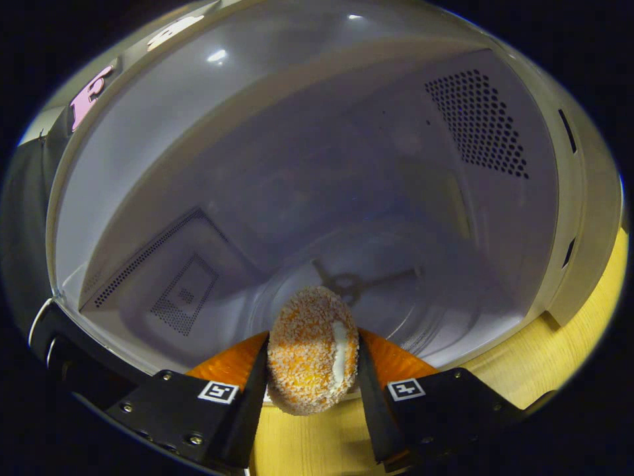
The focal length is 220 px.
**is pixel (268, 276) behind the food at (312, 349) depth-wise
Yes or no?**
Yes

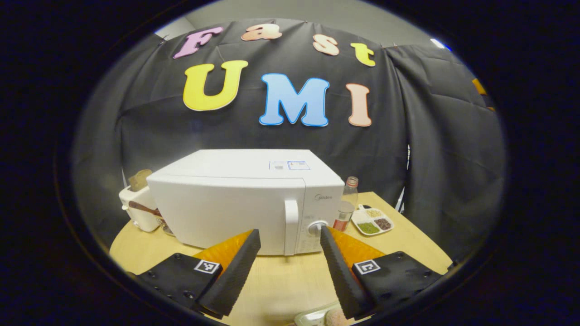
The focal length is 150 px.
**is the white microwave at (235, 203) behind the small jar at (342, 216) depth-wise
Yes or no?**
No

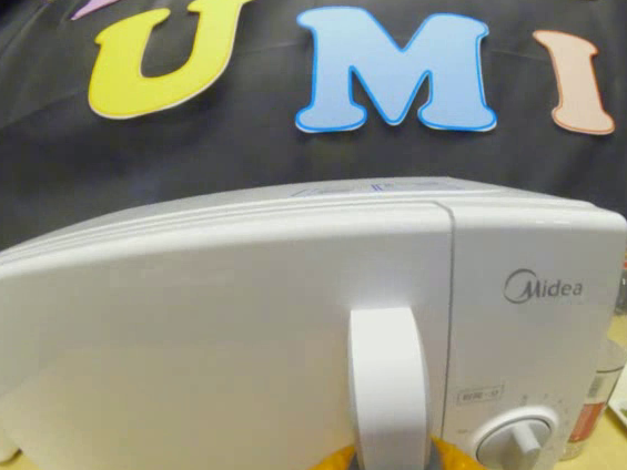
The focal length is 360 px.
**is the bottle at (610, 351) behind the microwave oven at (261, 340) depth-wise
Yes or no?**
Yes

